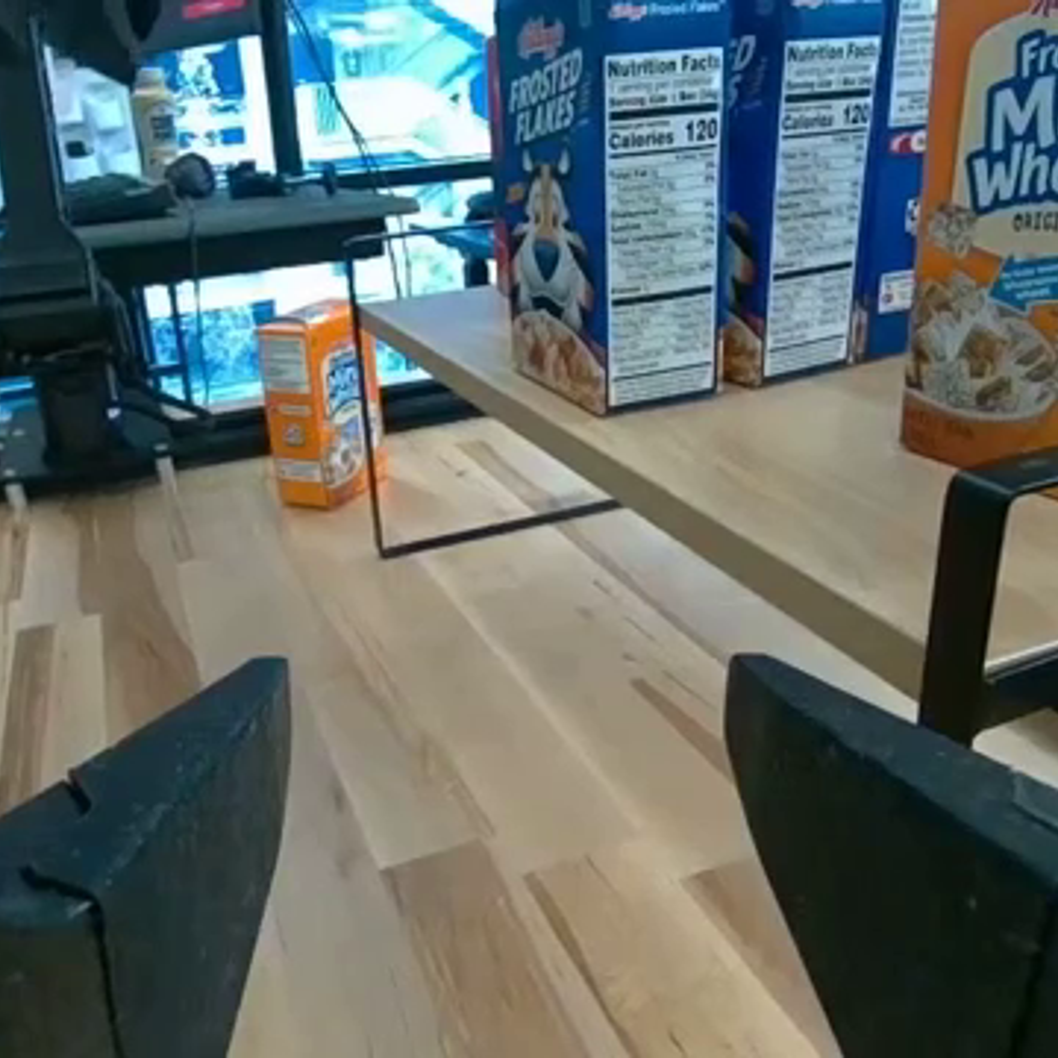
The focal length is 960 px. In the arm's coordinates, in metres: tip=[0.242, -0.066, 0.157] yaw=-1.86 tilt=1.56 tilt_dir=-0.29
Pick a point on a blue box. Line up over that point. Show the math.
Blue box: pixel (609, 69)
Spot straight below the gripper: below the image
Error right in the image ≈ 0.044 m
Error up in the image ≈ 0.186 m
Image right, in the arm's axes = (cos(yaw), sin(yaw)) = (cos(-1.86), sin(-1.86)) = (-0.285, -0.958)
Image up, in the arm's axes = (-sin(yaw), cos(yaw)) = (0.958, -0.285)
Move = error right · image right + error up · image up = 0.044 · (-0.285, -0.958) + 0.186 · (0.958, -0.285) = (0.166, -0.095) m
Target = tip + move = (0.242, -0.066) + (0.166, -0.095) = (0.408, -0.161) m
Distance to move = √(0.166² + (-0.095)²) = 0.191 m
Already lined up (within 0.02 m)? 0.191 ≥ 0.02, so no
